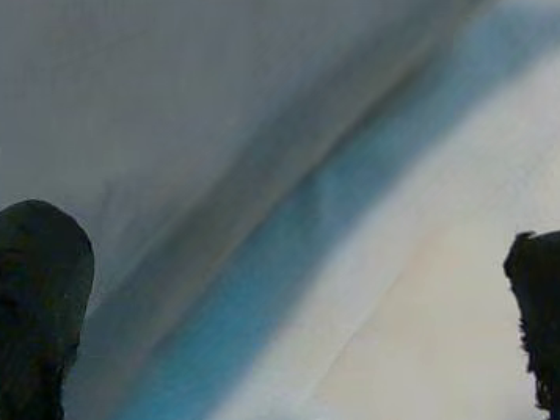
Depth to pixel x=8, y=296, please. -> 0.071 meters
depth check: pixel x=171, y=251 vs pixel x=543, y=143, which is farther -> Pixel x=543, y=143
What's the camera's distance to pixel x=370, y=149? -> 0.292 meters
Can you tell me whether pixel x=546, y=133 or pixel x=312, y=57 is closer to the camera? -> Pixel x=312, y=57
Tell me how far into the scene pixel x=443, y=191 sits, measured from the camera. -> 0.275 meters
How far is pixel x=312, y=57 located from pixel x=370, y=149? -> 0.118 meters
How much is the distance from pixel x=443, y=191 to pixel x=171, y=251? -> 0.153 meters
